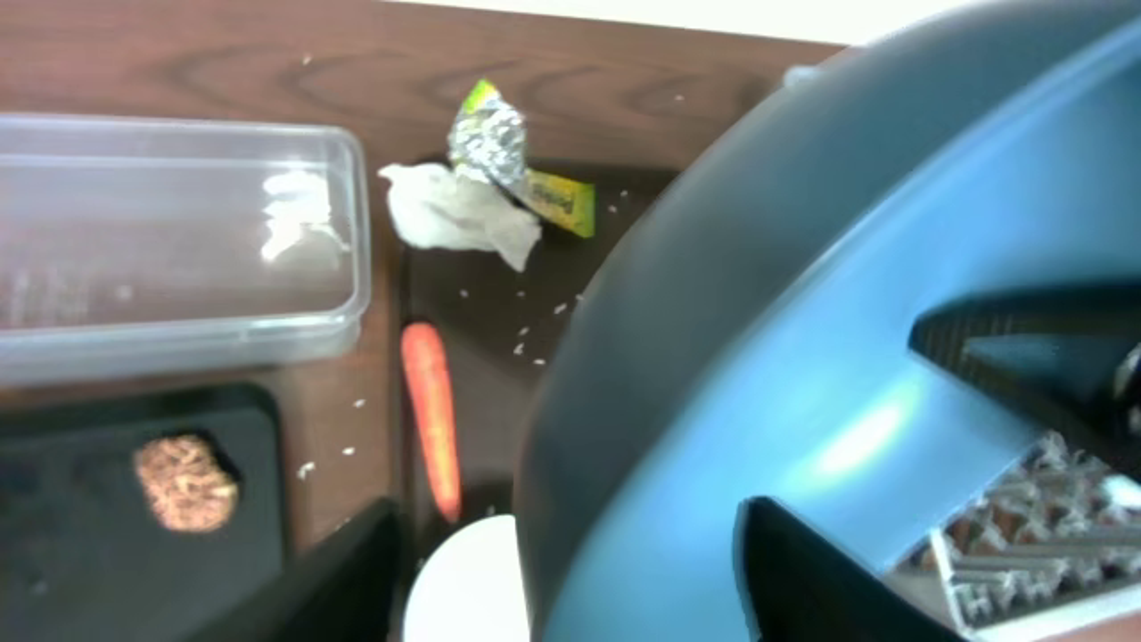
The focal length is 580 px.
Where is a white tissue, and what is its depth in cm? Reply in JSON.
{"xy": [453, 214], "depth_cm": 45.2}
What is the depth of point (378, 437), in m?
0.397
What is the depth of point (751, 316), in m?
0.079
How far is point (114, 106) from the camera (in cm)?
43.0
